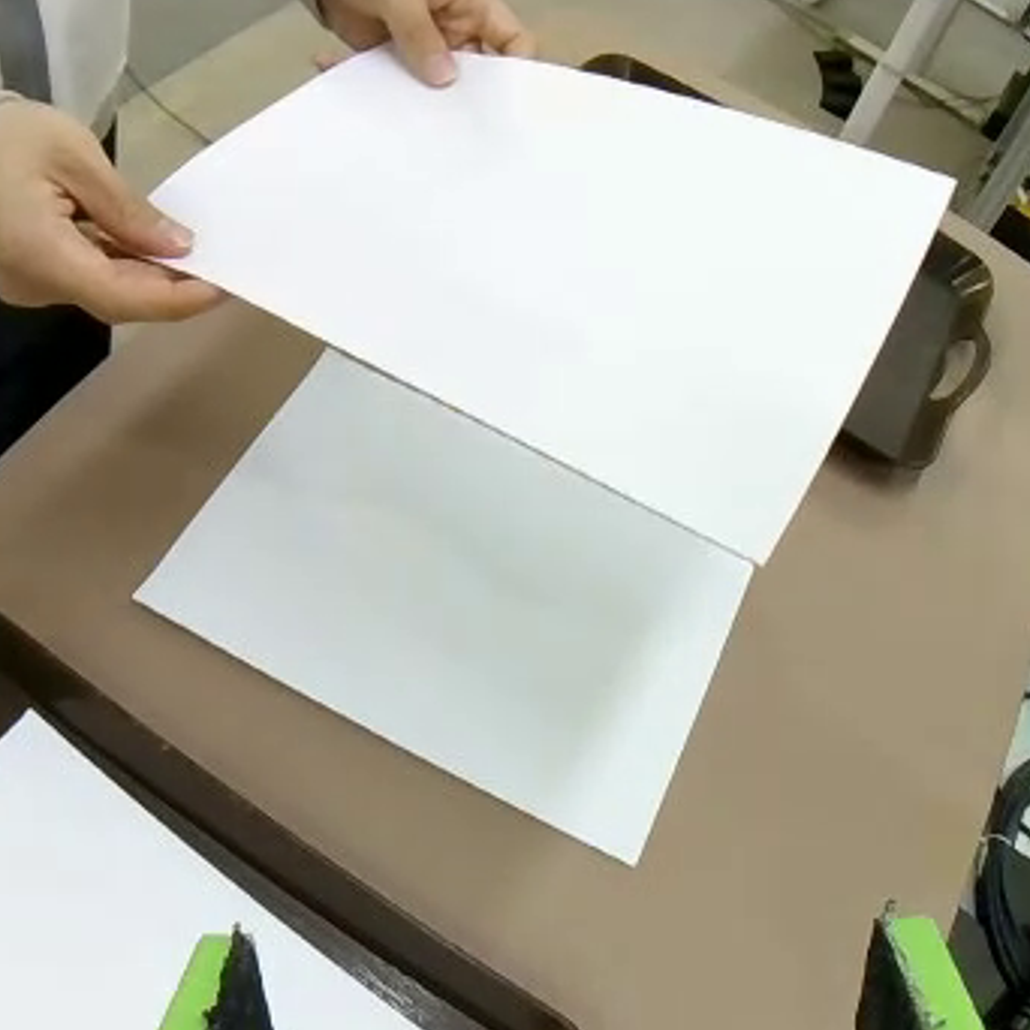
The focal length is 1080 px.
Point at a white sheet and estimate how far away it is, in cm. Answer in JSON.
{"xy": [456, 591], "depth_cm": 60.0}
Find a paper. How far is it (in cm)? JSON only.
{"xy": [7, 959], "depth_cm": 44.3}
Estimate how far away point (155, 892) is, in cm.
47.8
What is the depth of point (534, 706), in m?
0.581
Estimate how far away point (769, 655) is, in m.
0.638
